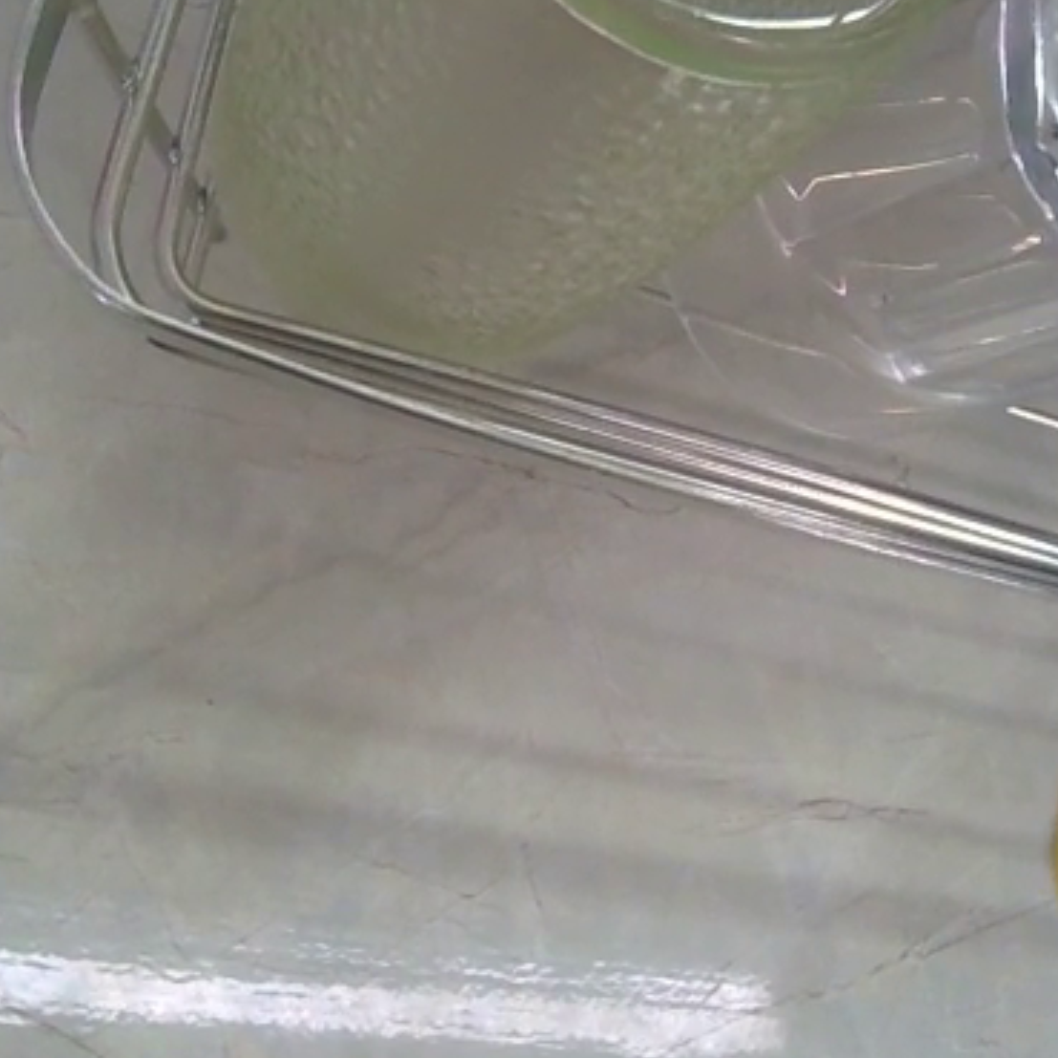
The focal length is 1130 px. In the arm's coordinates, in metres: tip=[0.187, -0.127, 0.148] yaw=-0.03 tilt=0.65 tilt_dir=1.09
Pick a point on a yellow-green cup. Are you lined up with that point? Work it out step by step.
Yellow-green cup: at (569, 67)
Where the gripper would land if lowered straight down: (282, 652)
Gap right in the image ~ 0.008 m
Gap up in the image ~ 0.067 m
Image right, in the arm's axes = (cos(yaw), sin(yaw)) = (cos(-0.03), sin(-0.03)) = (1.000, -0.030)
Image up, in the arm's axes = (-sin(yaw), cos(yaw)) = (0.030, 1.000)
Move = gap right * image right + gap up * image up = 0.008 * (1.000, -0.030) + 0.067 * (0.030, 1.000) = (0.010, 0.067) m
New position = tip + move = (0.187, -0.127) + (0.010, 0.067) = (0.197, -0.060) m
Distance to move = sqrt(0.010**2 + 0.067**2) = 0.068 m
Lined up (within 0.02 m)? 0.068 >= 0.02, so no
